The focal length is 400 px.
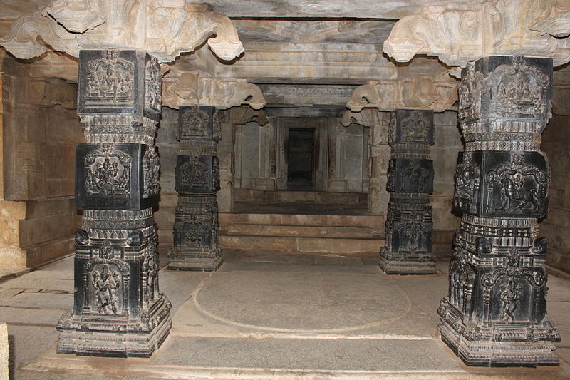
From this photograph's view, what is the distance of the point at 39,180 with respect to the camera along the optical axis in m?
6.56

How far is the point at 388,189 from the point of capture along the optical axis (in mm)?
6398

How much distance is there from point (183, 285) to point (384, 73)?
407 centimetres

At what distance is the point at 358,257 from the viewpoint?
7641mm

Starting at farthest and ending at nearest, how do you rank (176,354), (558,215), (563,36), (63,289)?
(558,215) > (63,289) > (176,354) > (563,36)

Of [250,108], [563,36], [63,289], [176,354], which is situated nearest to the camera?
[563,36]

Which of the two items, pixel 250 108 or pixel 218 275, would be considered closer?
pixel 218 275

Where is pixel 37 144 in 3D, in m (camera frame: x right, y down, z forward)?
(-3.98, -0.73, 6.46)

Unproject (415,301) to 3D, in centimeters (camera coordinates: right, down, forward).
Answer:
(159, 135, 487)

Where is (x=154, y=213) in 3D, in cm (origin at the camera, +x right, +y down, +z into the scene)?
(-280, 50, 860)

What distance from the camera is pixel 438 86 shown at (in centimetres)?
564

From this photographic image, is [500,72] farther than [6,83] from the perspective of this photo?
No

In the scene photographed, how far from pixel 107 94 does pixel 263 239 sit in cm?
516

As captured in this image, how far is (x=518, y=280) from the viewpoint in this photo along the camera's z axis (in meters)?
3.23

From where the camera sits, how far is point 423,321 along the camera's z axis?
418 cm

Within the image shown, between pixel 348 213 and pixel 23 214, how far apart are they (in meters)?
6.33

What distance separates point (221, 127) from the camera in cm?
873

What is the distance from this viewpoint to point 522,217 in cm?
322

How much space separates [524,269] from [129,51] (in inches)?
142

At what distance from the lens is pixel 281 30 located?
477 centimetres

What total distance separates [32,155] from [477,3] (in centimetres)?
643

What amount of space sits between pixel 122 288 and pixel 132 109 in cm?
145

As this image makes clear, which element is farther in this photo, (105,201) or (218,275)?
(218,275)
